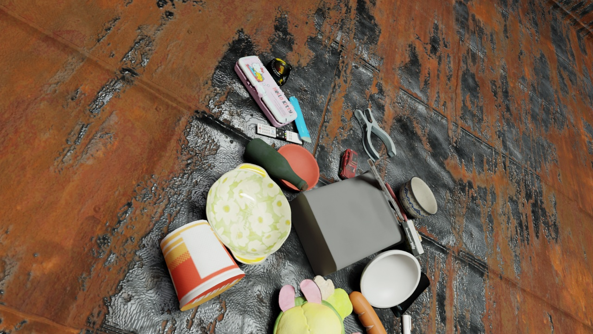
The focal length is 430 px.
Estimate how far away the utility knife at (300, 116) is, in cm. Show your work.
Edge pixels: (291, 96), (307, 142)
Physical size across the line of sight ≈ 12.6 cm
Size in pixels = √((307 - 291)² + (142 - 96)²) = 49 px
Depth = focal length × physical size / size in pixels = 430 × 12.6 / 49 = 110.6 cm
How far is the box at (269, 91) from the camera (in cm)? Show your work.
Edge pixels: (241, 57), (288, 123)
Physical size across the line of sight ≈ 20.6 cm
Size in pixels = √((288 - 241)² + (123 - 57)²) = 81 px
Depth = focal length × physical size / size in pixels = 430 × 20.6 / 81 = 109.4 cm
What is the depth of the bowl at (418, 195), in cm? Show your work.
Edge pixels: (411, 177), (430, 215)
Physical size across the line of sight ≈ 11.5 cm
Size in pixels = √((430 - 411)² + (215 - 177)²) = 42 px
Depth = focal length × physical size / size in pixels = 430 × 11.5 / 42 = 117.7 cm
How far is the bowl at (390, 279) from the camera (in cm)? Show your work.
Edge pixels: (360, 278), (420, 278)
Physical size across the line of sight ≈ 13.8 cm
Size in pixels = 420 - 360 = 60 px
Depth = focal length × physical size / size in pixels = 430 × 13.8 / 60 = 98.9 cm
